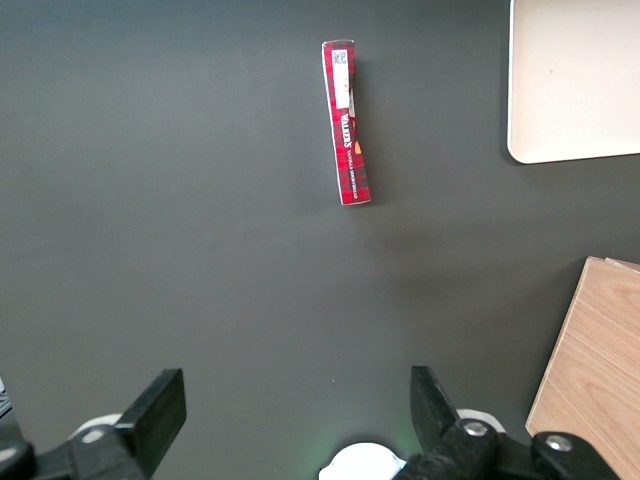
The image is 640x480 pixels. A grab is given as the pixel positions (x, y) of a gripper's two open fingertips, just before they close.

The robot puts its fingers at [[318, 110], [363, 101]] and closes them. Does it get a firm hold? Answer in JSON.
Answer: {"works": true}

